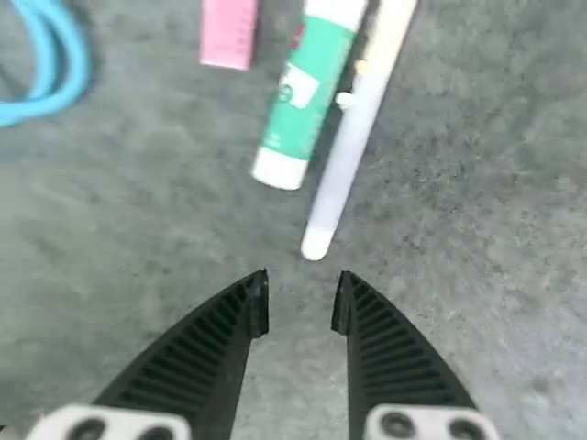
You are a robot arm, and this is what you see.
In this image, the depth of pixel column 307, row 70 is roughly 14.7 cm.
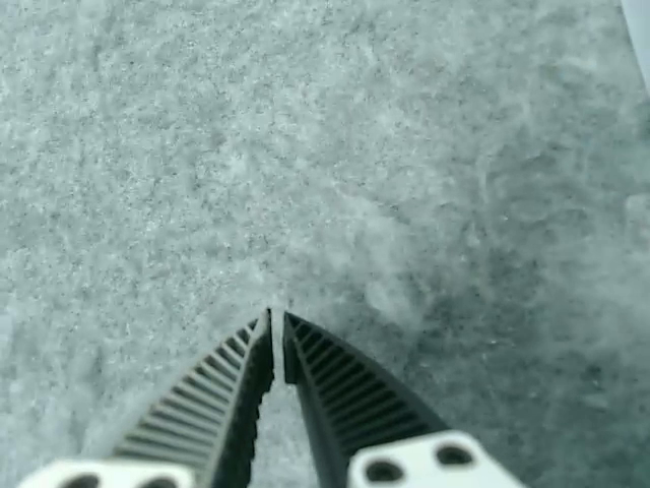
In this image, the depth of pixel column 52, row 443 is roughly 15.7 cm.
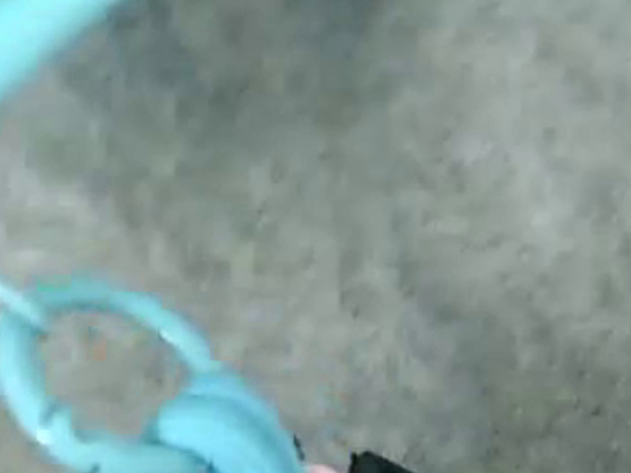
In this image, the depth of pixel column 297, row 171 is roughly 17.5 cm.
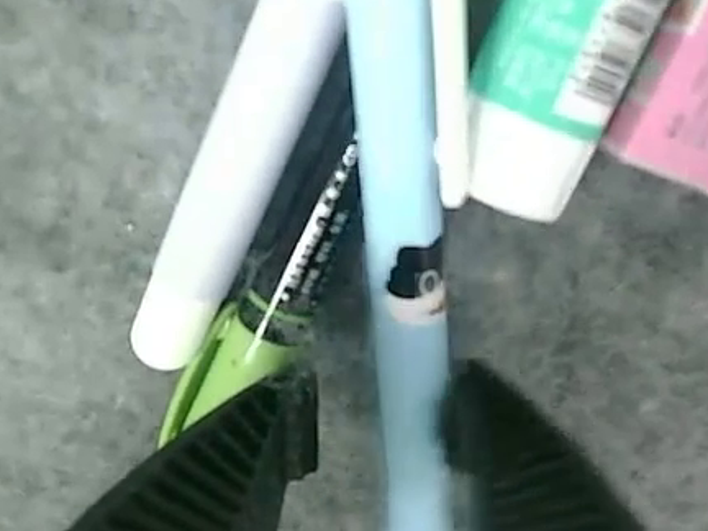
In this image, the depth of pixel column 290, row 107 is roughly 10.1 cm.
